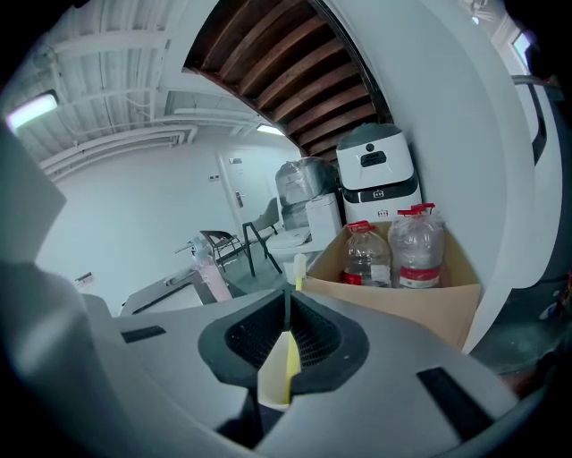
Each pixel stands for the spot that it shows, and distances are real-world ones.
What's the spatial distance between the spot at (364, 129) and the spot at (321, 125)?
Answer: 115 centimetres.
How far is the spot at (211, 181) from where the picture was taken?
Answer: 225 centimetres.
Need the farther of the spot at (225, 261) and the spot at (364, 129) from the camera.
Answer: The spot at (225, 261).
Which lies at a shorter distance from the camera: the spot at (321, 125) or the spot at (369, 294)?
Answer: The spot at (369, 294).
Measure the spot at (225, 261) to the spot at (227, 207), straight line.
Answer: 103 centimetres.
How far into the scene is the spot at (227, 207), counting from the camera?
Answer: 248 centimetres.
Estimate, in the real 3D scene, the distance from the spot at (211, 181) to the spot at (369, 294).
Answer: 273 centimetres.
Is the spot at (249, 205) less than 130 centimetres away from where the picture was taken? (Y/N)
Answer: N.
